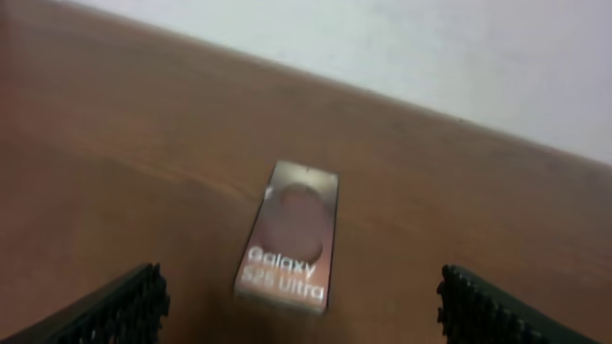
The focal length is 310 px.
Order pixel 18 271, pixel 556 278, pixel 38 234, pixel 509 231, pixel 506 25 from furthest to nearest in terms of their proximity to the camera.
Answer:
pixel 506 25
pixel 509 231
pixel 556 278
pixel 38 234
pixel 18 271

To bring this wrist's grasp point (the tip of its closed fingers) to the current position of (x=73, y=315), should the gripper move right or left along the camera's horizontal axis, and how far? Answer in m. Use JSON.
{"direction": "left", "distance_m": 0.047}

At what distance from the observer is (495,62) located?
556mm

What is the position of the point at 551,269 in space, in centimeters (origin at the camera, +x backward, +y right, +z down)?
(-36.2, 28.6, 11.5)

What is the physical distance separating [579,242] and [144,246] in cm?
53.2

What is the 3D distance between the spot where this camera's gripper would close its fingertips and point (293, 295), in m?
0.162

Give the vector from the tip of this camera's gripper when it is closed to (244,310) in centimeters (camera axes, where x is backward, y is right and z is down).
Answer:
(-13.5, -4.7, 6.9)

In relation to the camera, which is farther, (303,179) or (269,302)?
(303,179)

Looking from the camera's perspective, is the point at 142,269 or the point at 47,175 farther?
the point at 47,175

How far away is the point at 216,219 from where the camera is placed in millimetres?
283

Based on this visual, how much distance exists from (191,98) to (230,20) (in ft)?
0.666

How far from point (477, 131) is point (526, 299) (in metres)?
0.376

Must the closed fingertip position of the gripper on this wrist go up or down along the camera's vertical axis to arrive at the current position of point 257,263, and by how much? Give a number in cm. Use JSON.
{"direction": "down", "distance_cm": 4.1}

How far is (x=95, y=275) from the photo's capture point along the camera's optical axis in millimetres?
219

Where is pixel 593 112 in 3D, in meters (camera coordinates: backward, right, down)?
(-0.606, 0.561, -0.119)

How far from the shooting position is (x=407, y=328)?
25.6 centimetres

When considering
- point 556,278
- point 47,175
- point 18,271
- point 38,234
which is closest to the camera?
point 18,271

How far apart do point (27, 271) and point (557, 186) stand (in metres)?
0.701

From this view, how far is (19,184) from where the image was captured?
253 mm

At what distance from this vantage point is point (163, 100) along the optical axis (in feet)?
1.297

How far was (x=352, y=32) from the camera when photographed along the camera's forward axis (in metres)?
0.537

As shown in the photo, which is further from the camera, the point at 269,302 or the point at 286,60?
the point at 286,60

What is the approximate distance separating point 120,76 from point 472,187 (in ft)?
1.675

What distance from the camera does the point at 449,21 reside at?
0.519m

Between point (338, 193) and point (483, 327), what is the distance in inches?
11.12

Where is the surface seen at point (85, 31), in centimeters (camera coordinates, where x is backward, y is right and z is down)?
(-47.4, -34.4, -21.8)

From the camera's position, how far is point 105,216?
254 millimetres
